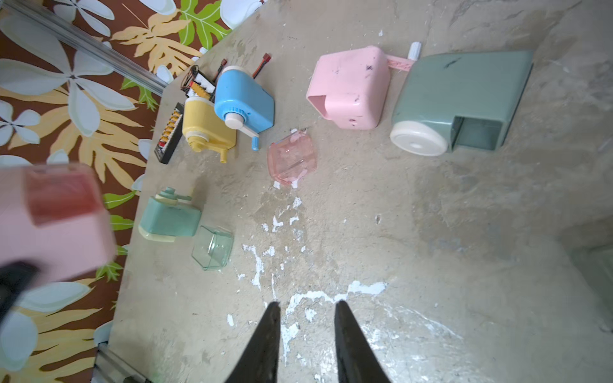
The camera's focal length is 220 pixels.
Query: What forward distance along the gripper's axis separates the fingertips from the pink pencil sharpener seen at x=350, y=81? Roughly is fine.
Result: 18 cm.
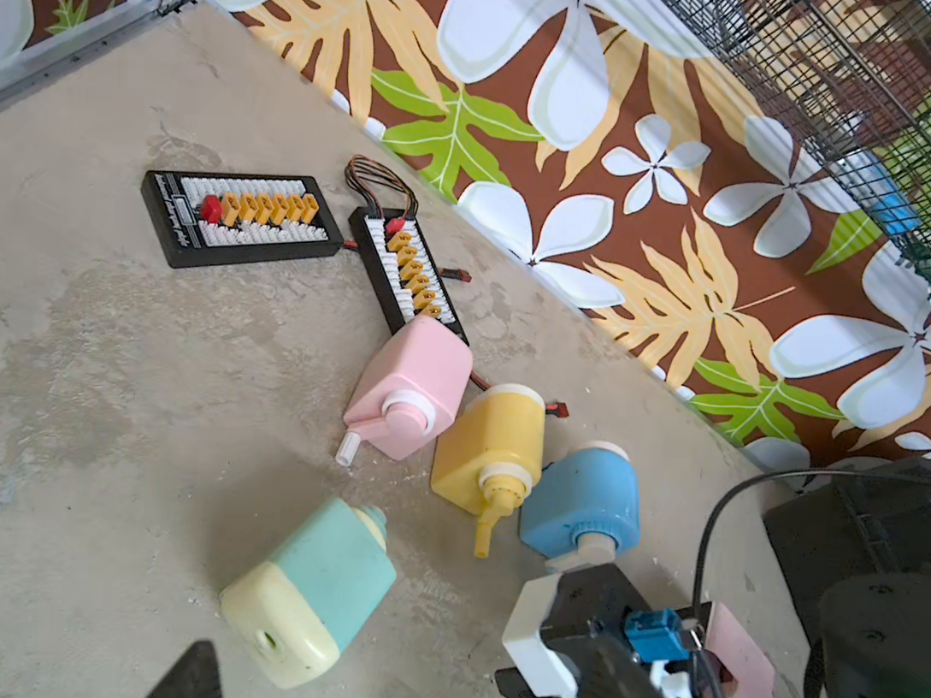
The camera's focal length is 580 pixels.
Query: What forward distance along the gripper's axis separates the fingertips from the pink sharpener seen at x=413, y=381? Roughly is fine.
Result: 25 cm.
